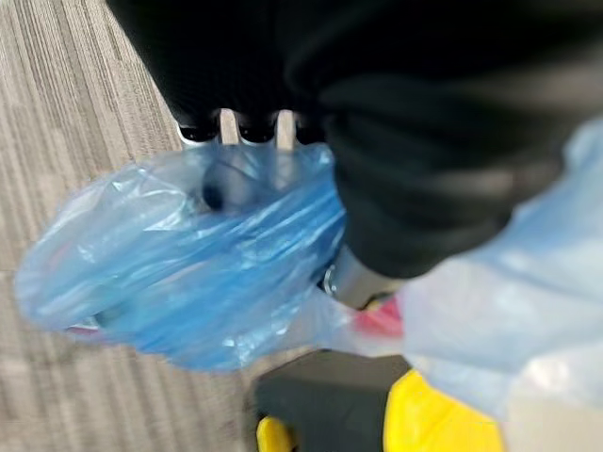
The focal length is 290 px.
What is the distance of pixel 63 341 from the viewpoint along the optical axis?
0.44 m

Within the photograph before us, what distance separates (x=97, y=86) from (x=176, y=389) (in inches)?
22.26

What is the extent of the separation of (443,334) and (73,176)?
59.2cm

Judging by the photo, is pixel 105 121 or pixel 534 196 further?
pixel 105 121

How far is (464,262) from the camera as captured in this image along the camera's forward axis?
0.406 feet

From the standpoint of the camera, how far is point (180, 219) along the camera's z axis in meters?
0.09

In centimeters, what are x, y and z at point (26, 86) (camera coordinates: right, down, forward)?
(-45.2, -25.2, 46.7)

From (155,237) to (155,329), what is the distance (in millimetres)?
32

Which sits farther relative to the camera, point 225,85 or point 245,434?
point 245,434

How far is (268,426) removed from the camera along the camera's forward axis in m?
0.62

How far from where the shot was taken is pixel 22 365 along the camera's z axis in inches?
15.66

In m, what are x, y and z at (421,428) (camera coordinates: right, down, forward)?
(0.169, 0.278, 0.441)

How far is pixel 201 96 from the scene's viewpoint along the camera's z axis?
78 millimetres

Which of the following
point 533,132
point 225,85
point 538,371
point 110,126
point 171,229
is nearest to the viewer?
point 533,132

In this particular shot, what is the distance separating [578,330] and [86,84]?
0.72 metres

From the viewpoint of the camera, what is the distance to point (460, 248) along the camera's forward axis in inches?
2.75

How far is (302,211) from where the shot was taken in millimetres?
102

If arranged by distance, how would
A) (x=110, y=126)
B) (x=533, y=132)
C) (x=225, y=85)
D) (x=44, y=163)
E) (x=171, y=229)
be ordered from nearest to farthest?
(x=533, y=132), (x=225, y=85), (x=171, y=229), (x=44, y=163), (x=110, y=126)

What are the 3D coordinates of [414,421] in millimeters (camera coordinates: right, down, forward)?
(157, 265, 439)

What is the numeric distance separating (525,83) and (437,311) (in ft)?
0.30

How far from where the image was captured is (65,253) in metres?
0.09

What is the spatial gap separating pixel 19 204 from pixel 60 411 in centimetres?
30.4
